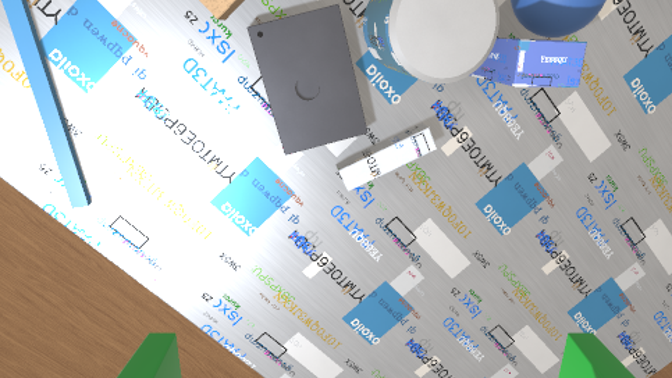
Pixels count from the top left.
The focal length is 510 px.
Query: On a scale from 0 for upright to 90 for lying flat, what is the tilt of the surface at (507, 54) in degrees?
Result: 0
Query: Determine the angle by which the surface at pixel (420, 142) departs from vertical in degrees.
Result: 89
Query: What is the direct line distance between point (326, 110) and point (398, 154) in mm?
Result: 73
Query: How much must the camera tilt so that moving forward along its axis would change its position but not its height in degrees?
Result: 72
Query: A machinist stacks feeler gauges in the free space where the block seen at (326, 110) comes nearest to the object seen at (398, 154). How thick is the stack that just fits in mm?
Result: 18
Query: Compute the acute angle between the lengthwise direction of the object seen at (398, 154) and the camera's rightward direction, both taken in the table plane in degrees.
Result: 25
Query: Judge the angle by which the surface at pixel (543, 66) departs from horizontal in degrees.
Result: 0
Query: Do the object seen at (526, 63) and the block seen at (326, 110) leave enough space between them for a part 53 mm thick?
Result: yes
